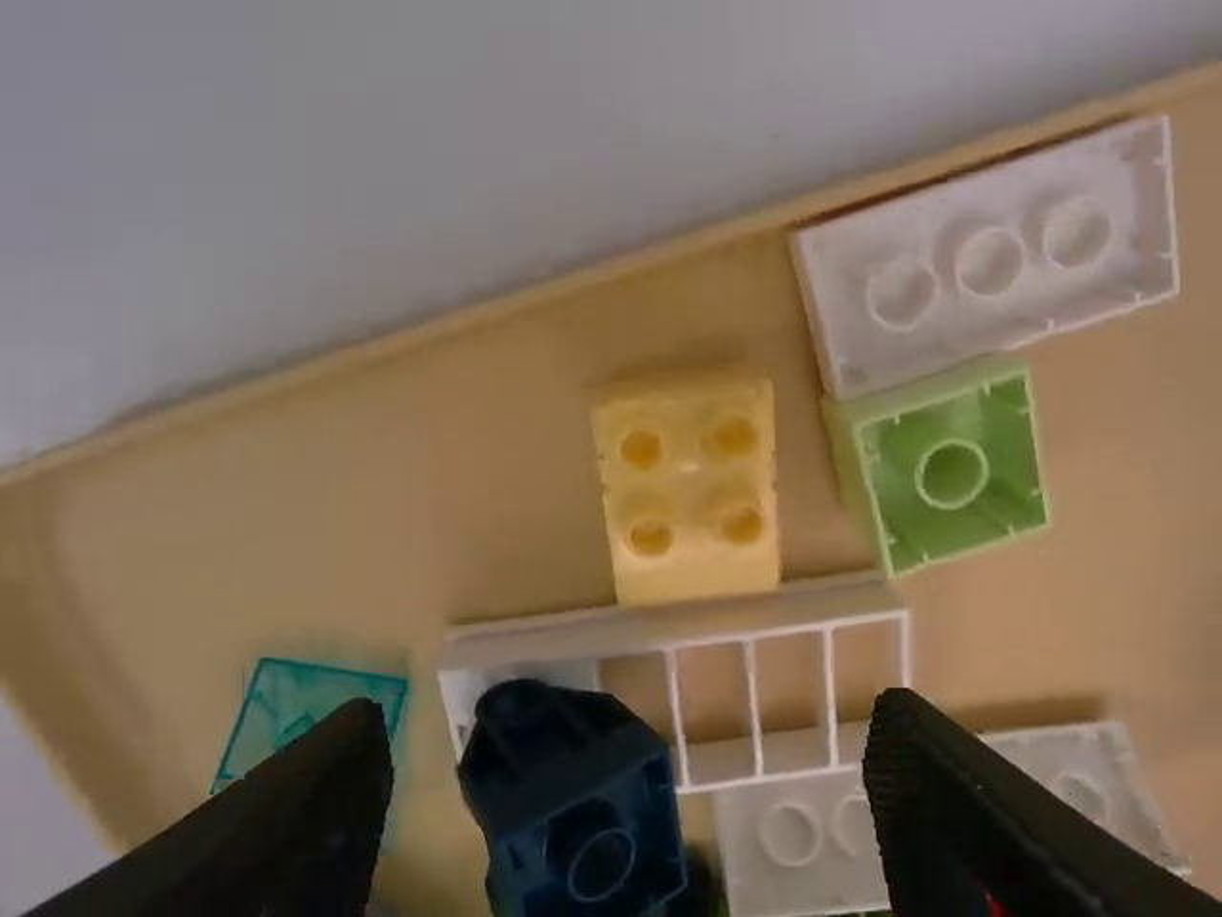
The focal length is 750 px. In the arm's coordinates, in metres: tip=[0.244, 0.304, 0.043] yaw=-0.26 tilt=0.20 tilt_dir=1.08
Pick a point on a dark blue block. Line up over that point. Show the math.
Dark blue block: pixel (583, 803)
Spot straight below the gripper: (617, 577)
Offset right in the image: about -0.007 m
Offset up in the image: about -0.031 m
Image right, in the arm's axes = (cos(yaw), sin(yaw)) = (cos(-0.26), sin(-0.26)) = (0.966, -0.257)
Image up, in the arm's axes = (-sin(yaw), cos(yaw)) = (0.257, 0.966)
Move = offset right * image right + offset up * image up = -0.007 * (0.966, -0.257) + (-0.031) * (0.257, 0.966) = (-0.015, -0.028) m
New position = tip + move = (0.244, 0.304) + (-0.015, -0.028) = (0.229, 0.276) m
Length of the move = sqrt((-0.015)^2 + (-0.028)^2) = 0.032 m
Already lined up (within 0.02 m)? 0.032 >= 0.02, so no
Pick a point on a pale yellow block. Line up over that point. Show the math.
Pale yellow block: pixel (692, 488)
Spot straight below the gripper: (617, 577)
Offset right in the image: about 0.014 m
Offset up in the image: about 0.019 m
Image right, in the arm's axes = (cos(yaw), sin(yaw)) = (cos(-0.26), sin(-0.26)) = (0.966, -0.257)
Image up, in the arm's axes = (-sin(yaw), cos(yaw)) = (0.257, 0.966)
Move = offset right * image right + offset up * image up = 0.014 * (0.966, -0.257) + 0.019 * (0.257, 0.966) = (0.018, 0.015) m
New position = tip + move = (0.244, 0.304) + (0.018, 0.015) = (0.262, 0.319) m
Length of the move = sqrt(0.018^2 + 0.015^2) = 0.023 m
Already lined up (within 0.02 m)? 0.023 >= 0.02, so no
